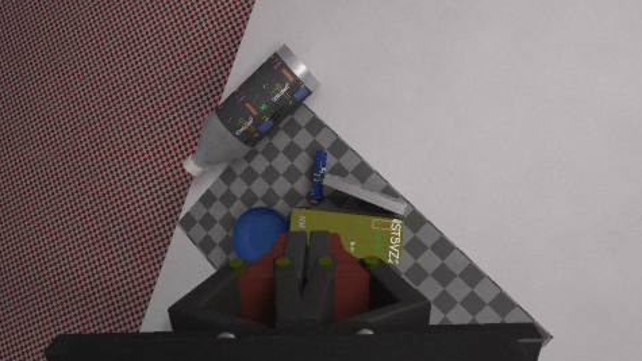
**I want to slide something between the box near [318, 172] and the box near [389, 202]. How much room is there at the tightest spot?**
1.5 cm

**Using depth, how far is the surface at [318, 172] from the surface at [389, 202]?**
10.9 cm

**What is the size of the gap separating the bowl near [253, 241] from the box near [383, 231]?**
0.5 cm

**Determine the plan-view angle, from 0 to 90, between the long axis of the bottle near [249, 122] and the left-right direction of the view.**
40°

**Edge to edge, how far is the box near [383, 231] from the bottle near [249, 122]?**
10.1 cm

